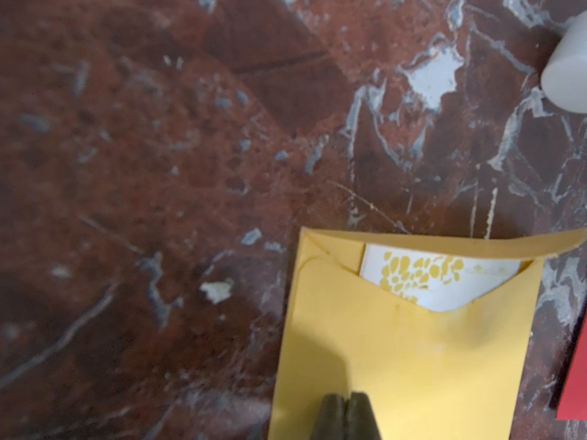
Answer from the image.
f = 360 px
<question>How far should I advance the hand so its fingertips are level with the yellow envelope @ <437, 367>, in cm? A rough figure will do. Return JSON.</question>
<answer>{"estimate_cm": 2}</answer>
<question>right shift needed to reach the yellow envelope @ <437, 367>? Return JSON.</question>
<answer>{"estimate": true}</answer>
